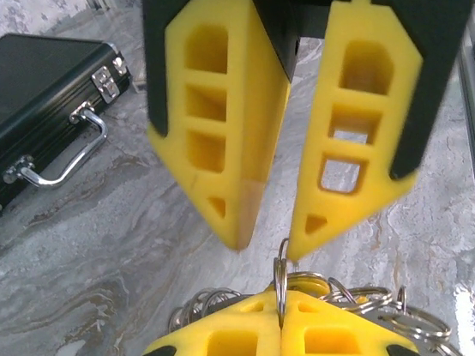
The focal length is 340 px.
What's the left-right separation from the fingertips to the black case at pixel <50, 77>? (Unit: centimeters) Roughly is fine. Answer: Left 26 cm.
How far away along the pointing direction is the black case at pixel <50, 77> from the gripper fingertips? (Unit: centimeters) Roughly is fine. Answer: About 33 cm.
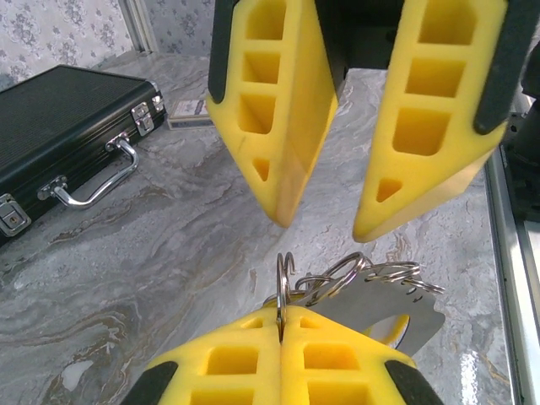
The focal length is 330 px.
What's the left-right separation from the fingertips to the black case at pixel <61, 116>? (Unit: centimeters) Roughly is fine. Answer: Left 26 cm.
How far away along the pointing direction is the black case at pixel <61, 116> from the gripper fingertips? (Unit: centimeters) Roughly is fine. Answer: About 33 cm.
